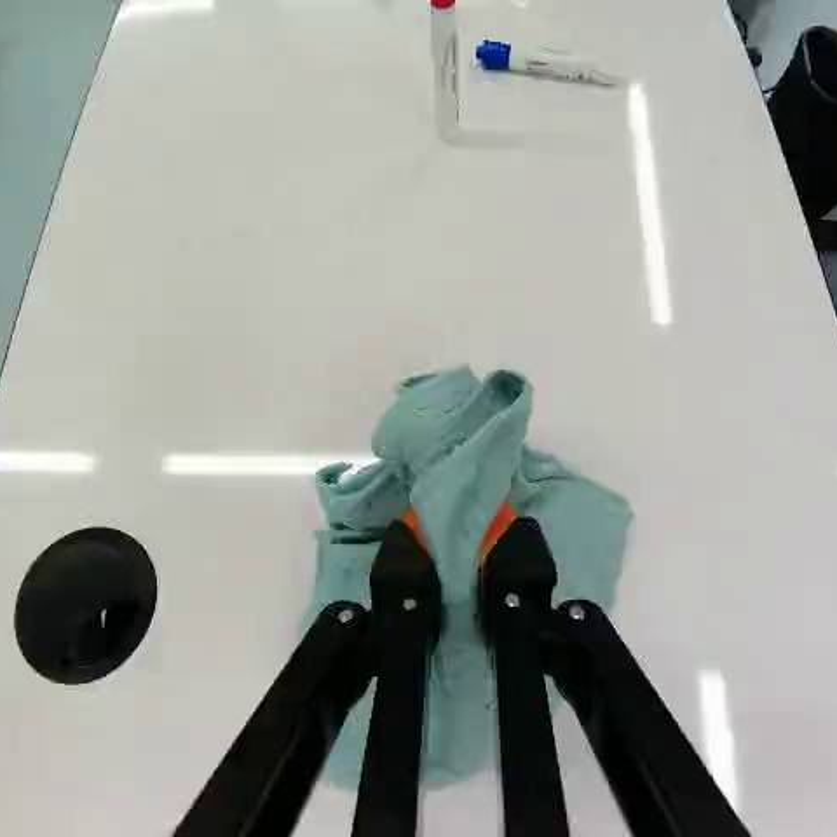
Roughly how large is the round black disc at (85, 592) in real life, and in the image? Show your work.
True size ~ 9.0 cm
Edge pixels: (85, 529), (85, 682)
Size in pixels = 682 - 529 = 153 px
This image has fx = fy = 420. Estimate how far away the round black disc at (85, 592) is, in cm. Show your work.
Distance = focal length * true size / size in pixels = 420 * 9.0 / 153 = 24.7 cm
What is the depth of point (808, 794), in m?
0.220
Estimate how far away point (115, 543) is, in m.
0.257
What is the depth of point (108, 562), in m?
0.253
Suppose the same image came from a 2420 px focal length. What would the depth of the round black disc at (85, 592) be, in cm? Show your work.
Distance = focal length * true size / size in pixels = 2420 * 9.0 / 153 = 142.4 cm
